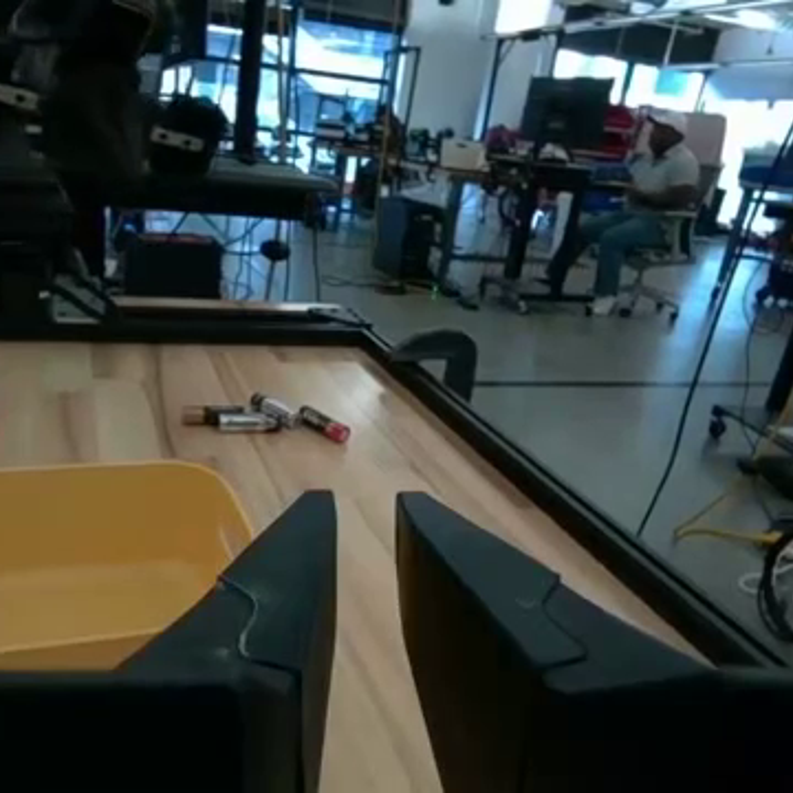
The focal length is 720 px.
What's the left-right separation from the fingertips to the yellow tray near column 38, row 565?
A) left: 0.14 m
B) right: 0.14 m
A

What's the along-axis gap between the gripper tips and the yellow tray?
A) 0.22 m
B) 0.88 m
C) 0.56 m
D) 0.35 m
A

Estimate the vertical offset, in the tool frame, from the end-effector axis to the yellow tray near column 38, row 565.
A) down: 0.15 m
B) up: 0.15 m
A

